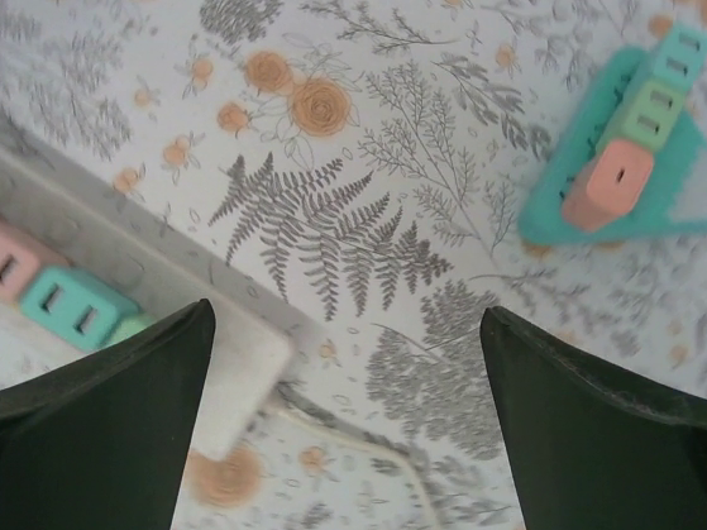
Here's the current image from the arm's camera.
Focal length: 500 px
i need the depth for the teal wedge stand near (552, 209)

approx. 314 millimetres

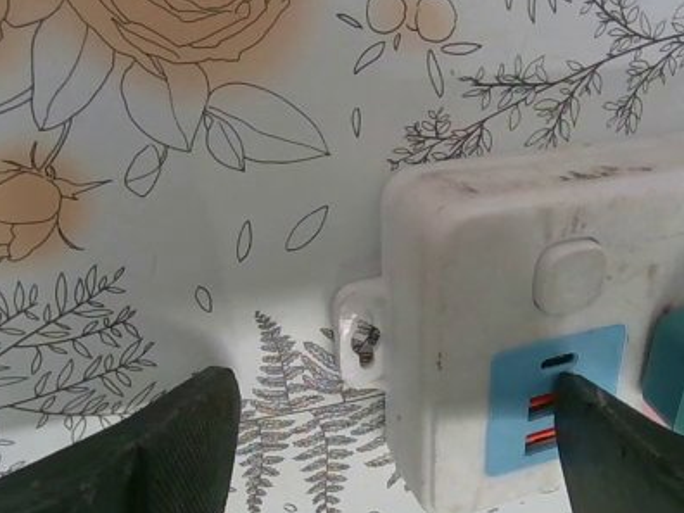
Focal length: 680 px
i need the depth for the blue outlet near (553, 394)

approx. 145 millimetres

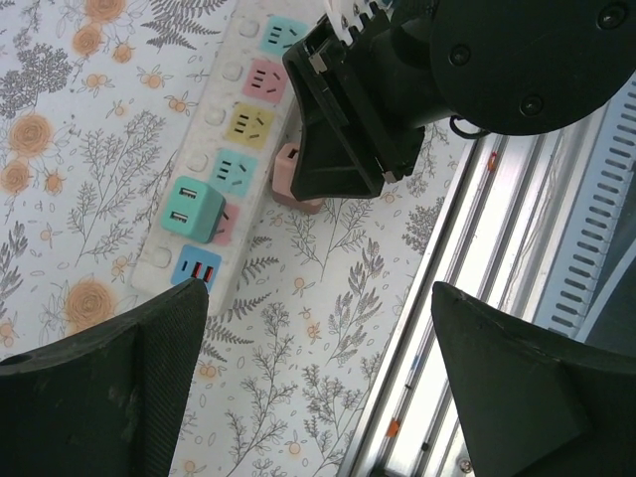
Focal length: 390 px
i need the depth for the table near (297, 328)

approx. 332 millimetres

